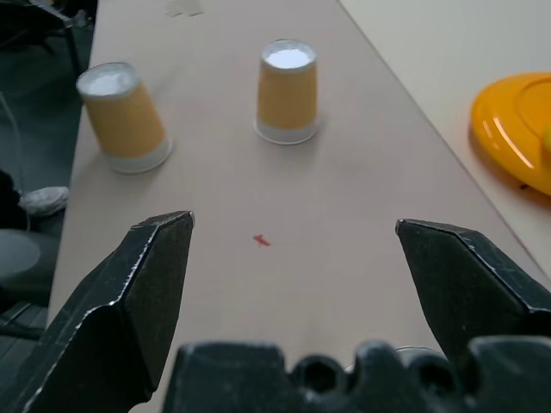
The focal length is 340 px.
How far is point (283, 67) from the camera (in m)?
0.31
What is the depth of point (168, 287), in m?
0.08
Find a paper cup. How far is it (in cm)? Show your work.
Position in the image: (125, 120)
Endpoints: (99, 65), (147, 169)
Size in the image = sqrt((147 - 99)^2 + (169 - 65)^2) = 115 px
Real size: about 10.2 cm
Distance from the camera = focal length * real size / size in the image = 340 * 10.2 / 115 = 30.2 cm
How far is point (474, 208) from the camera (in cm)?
31.6
